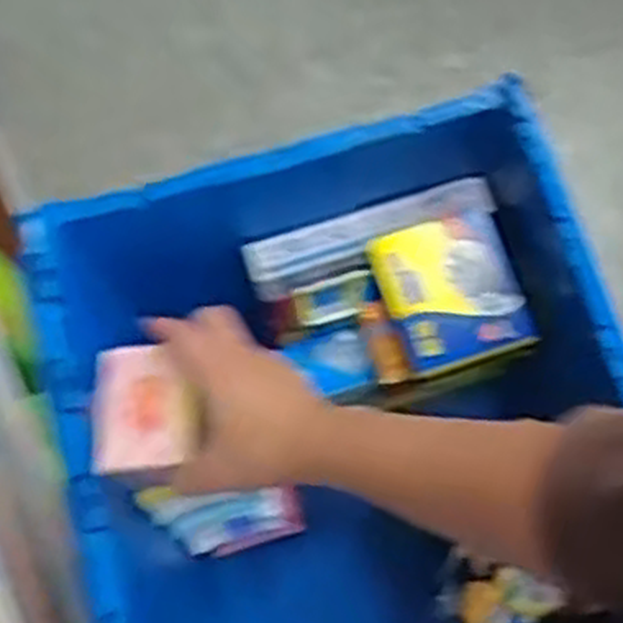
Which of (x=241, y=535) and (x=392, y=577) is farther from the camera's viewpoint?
(x=392, y=577)

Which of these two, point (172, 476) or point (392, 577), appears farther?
point (392, 577)

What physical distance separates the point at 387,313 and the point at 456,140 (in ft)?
0.525

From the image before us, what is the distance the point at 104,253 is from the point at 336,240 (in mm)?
211

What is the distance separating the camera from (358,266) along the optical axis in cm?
96.1

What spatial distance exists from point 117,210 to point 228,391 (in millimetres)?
247

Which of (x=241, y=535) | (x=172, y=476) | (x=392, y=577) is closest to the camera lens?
(x=172, y=476)

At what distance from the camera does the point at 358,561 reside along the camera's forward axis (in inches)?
45.05

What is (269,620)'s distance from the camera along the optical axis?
1.123m

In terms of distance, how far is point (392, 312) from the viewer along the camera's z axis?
2.959 feet

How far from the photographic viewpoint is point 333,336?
0.979 meters

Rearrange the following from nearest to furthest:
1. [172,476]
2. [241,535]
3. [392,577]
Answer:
[172,476] < [241,535] < [392,577]

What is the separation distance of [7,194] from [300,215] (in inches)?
36.54

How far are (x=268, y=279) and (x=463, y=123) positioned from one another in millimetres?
226

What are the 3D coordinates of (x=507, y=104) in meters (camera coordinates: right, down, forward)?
(0.162, -0.171, 0.861)

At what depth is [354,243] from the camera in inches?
37.84

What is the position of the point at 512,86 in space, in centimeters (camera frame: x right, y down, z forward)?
(16.6, -18.5, 85.8)

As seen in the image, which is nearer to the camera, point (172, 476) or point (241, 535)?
point (172, 476)

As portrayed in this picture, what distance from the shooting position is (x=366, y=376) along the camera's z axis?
3.182 ft

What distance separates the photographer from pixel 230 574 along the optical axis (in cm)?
110.8

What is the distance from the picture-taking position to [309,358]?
977 mm

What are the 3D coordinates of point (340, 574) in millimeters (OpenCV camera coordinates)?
(32, 291, 1140)

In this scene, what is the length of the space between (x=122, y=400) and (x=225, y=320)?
0.097 meters
